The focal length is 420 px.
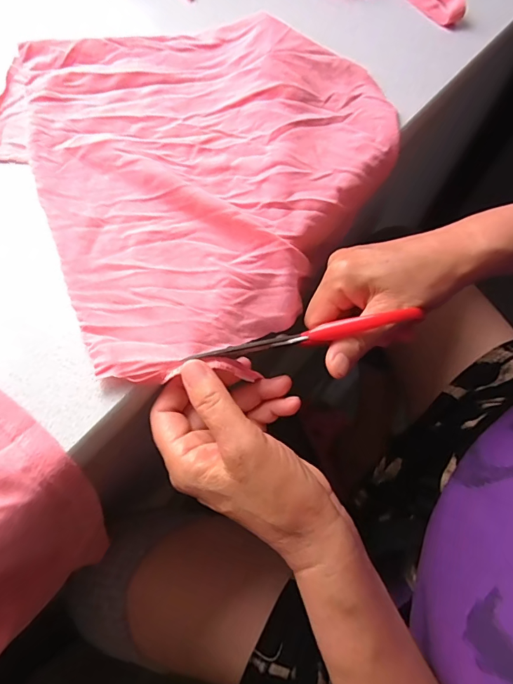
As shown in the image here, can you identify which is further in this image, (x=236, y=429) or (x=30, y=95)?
(x=30, y=95)

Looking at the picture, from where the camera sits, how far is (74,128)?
332 millimetres

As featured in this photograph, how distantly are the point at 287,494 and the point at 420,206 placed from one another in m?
1.030

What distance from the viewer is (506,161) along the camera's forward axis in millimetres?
935

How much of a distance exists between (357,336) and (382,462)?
281mm

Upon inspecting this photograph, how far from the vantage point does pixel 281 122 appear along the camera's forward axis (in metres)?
0.335

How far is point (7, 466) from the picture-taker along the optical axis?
23.5cm

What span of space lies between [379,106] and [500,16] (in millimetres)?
712

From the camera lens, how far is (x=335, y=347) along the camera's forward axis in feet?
0.870

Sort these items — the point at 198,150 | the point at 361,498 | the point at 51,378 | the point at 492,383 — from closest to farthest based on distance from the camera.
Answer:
the point at 51,378
the point at 198,150
the point at 361,498
the point at 492,383

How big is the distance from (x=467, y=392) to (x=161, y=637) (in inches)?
16.44

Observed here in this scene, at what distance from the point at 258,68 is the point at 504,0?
2.401ft

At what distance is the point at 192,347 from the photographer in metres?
0.264

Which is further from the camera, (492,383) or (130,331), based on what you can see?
(492,383)

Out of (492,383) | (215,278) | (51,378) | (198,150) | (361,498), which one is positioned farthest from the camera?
(492,383)

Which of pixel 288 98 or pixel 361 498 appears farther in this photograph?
pixel 361 498

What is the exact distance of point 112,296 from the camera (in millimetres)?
280

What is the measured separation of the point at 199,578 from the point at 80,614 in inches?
4.45

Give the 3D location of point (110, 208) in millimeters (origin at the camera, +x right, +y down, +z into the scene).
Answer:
(-110, -101, 307)

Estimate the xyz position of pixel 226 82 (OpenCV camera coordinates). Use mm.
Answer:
(-27, -230, 357)

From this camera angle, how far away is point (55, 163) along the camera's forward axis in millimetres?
319

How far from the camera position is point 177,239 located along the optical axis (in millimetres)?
300

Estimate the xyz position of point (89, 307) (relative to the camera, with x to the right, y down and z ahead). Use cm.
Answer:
(-11.2, -2.4, 27.6)
